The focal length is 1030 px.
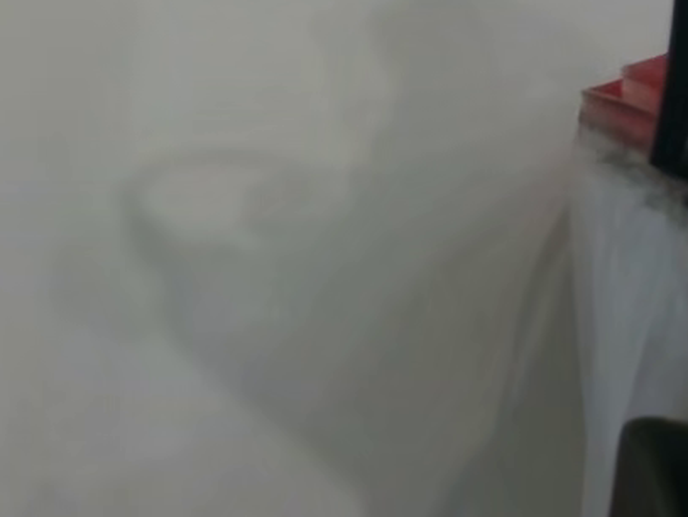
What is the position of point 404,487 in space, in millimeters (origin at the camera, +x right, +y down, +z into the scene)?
(13, 51, 230)

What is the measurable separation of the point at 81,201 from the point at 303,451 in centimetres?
8.8

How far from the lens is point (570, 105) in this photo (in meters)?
0.315

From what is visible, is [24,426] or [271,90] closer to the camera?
[24,426]

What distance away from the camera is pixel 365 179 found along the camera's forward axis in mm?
284

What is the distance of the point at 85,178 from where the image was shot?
0.878 ft

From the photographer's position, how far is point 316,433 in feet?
0.771

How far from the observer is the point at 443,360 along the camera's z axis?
0.828 ft

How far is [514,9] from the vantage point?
33.9 cm

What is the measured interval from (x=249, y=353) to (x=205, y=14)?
0.395ft

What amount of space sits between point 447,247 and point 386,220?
0.018 m

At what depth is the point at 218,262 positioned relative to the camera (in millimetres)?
259

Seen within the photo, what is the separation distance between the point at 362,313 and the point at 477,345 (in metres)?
0.029

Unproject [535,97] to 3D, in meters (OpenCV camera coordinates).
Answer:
(0.058, -0.049, 0.315)

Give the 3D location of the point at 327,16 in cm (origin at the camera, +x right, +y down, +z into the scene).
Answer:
(-0.5, -7.6, 32.2)

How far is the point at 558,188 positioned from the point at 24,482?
163 millimetres

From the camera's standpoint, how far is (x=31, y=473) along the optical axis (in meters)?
0.218

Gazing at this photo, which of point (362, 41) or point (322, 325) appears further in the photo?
point (362, 41)

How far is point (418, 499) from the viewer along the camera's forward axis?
0.229 metres

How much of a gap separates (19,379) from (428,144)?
0.131m
